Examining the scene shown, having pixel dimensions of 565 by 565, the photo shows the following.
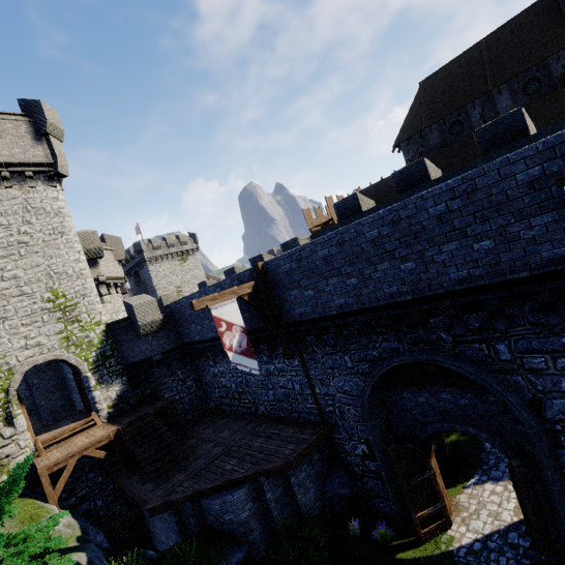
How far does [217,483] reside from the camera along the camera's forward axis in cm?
1155

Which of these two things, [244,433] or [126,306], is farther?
[126,306]

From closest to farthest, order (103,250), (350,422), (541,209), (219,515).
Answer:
1. (541,209)
2. (219,515)
3. (350,422)
4. (103,250)

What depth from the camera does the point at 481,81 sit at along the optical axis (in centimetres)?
3025

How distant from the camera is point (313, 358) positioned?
13.2 metres

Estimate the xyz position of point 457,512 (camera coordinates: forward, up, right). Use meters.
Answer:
(12.01, -8.41, 6.39)

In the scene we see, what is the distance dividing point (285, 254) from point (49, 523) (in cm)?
1111

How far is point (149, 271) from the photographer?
53.8m

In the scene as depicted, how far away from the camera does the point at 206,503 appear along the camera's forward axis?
1131cm

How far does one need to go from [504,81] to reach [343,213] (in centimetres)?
2504

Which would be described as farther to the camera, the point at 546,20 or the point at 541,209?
the point at 546,20

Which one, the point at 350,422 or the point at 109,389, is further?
the point at 109,389

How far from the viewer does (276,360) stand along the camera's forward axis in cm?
1472

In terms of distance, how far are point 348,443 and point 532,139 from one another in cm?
1180

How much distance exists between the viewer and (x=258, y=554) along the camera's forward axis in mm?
11236

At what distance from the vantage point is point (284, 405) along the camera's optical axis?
15133 millimetres

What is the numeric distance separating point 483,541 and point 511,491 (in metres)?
2.59

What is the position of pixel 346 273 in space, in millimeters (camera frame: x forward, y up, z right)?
(10533, 261, 2014)

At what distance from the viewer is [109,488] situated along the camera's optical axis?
16045 millimetres

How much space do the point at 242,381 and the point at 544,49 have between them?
34176 mm

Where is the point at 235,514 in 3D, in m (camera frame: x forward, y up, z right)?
(11.14, -7.94, -1.61)

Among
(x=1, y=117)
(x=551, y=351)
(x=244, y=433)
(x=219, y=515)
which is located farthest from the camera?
(x=1, y=117)

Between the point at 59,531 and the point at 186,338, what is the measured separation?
9.72 m
